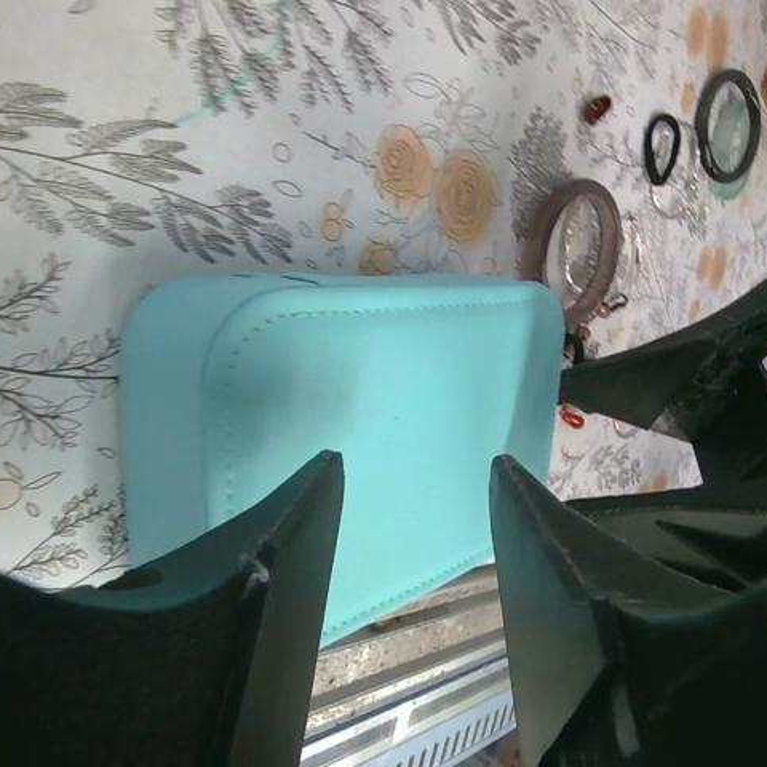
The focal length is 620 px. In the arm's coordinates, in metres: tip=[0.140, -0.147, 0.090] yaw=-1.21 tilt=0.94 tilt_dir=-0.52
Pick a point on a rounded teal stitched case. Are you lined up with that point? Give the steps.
Rounded teal stitched case: at (422, 376)
Going straight down, the gripper lands at: (327, 436)
Offset right in the picture ~ 0.037 m
Offset up in the picture ~ 0.008 m
Picture right, in the arm's axes = (cos(yaw), sin(yaw)) = (cos(-1.21), sin(-1.21)) = (0.353, -0.936)
Picture up, in the arm's axes = (-sin(yaw), cos(yaw)) = (0.936, 0.353)
Move = offset right * picture right + offset up * picture up = 0.037 * (0.353, -0.936) + 0.008 * (0.936, 0.353) = (0.021, -0.032) m
Target = tip + move = (0.140, -0.147) + (0.021, -0.032) = (0.161, -0.179) m
Distance to move = sqrt(0.021**2 + (-0.032)**2) = 0.038 m
Lined up (within 0.02 m)? 0.038 >= 0.02, so no
